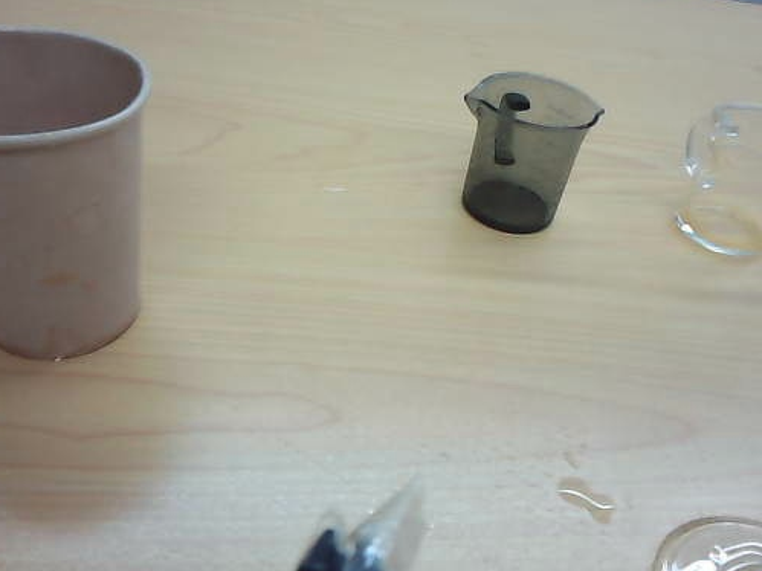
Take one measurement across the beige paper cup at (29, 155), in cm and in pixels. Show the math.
Actual size: about 10.9 cm
Opposite edges: (29, 29), (29, 356)
Size in the image = 356 - 29 = 327 px
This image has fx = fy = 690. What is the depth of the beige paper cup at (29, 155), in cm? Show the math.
Depth = focal length * actual size / size in the image = 690 * 10.9 / 327 = 23.0 cm
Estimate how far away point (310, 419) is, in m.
0.243
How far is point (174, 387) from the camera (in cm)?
24.4
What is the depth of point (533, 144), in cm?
31.3
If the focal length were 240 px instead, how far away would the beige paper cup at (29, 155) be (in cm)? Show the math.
Depth = focal length * actual size / size in the image = 240 * 10.9 / 327 = 8.0 cm
